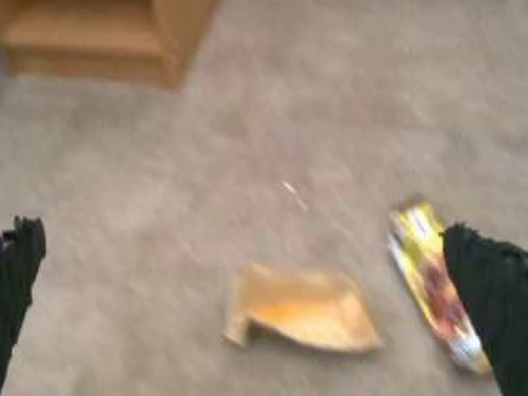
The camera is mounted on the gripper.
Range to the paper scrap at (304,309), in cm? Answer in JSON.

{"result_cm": 57.7}

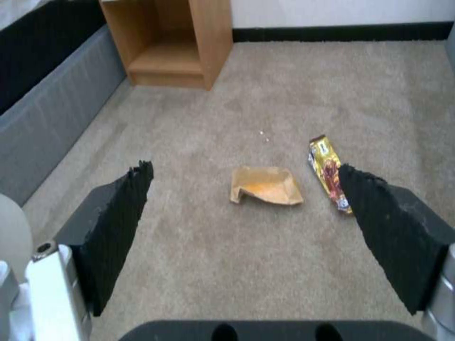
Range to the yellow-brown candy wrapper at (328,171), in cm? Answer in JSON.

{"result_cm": 60.3}

